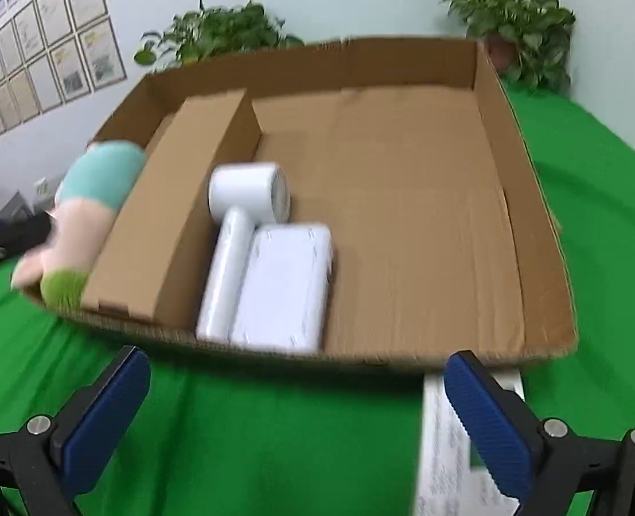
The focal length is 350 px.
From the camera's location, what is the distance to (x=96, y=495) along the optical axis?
17.3 cm

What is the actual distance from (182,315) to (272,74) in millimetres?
323

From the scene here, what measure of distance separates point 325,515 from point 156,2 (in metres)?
1.555

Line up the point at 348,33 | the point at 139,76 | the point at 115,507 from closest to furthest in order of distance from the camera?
the point at 115,507 → the point at 348,33 → the point at 139,76

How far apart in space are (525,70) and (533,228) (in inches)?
31.16

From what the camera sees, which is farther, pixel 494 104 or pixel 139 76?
pixel 139 76

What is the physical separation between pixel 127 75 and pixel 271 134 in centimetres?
133.4

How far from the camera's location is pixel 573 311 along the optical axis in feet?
0.506

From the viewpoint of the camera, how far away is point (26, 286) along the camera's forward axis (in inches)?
8.99

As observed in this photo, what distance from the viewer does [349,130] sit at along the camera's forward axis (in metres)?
0.366

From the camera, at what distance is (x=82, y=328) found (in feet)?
0.922

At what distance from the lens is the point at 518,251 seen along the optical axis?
246 millimetres

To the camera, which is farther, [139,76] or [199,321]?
[139,76]

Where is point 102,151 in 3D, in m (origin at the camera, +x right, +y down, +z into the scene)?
(-0.210, -0.103, 0.289)

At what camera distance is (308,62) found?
38.5cm

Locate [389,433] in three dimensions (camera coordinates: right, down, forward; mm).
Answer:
(46, 110, 201)

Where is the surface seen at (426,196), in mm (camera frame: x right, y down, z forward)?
(97, -53, 299)

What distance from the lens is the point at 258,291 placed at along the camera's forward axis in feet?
0.828

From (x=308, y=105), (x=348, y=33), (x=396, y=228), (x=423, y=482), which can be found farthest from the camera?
(x=348, y=33)

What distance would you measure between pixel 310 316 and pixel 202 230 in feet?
0.368

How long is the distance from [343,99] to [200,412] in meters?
0.365

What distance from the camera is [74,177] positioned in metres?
0.273

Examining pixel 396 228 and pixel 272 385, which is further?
pixel 396 228
